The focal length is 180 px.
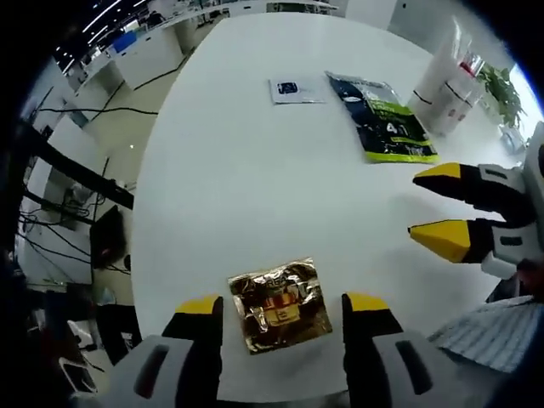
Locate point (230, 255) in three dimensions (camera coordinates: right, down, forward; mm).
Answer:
(-39, 32, 136)

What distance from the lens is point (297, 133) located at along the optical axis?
0.185 metres

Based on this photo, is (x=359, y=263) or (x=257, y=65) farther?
(x=257, y=65)

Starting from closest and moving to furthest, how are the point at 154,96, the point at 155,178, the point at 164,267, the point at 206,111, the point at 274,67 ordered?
the point at 164,267 → the point at 155,178 → the point at 206,111 → the point at 274,67 → the point at 154,96

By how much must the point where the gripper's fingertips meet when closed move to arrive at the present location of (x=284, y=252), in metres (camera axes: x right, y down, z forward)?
(0.006, -0.021, 0.015)

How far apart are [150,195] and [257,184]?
0.374ft

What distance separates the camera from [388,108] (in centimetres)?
19.4

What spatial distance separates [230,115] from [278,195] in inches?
5.05

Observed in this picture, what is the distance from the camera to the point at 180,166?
165mm

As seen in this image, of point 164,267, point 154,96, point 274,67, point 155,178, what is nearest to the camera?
point 164,267

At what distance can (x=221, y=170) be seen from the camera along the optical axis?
0.537 ft

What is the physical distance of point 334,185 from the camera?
6.42 inches

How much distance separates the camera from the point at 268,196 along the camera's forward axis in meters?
0.156

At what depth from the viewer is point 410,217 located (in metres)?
0.156

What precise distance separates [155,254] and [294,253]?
0.123 meters

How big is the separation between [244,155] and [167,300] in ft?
0.502

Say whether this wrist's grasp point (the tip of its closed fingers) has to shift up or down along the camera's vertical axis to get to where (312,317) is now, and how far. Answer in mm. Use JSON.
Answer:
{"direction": "down", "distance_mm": 28}

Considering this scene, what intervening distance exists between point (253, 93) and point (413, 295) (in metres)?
0.315

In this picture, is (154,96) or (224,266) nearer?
(224,266)

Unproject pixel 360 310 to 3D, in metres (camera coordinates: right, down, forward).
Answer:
(0.046, 0.054, 0.084)

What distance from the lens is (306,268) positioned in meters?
0.135

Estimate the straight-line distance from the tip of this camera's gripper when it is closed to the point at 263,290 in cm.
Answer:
1.2

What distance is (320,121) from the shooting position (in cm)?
19.6

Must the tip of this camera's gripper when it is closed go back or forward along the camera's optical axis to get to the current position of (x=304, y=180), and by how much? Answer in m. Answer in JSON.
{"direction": "forward", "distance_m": 0.039}

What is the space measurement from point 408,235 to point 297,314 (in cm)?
13.4

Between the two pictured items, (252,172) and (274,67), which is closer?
(252,172)

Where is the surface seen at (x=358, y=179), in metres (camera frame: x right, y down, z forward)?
(0.080, -0.035, 0.167)
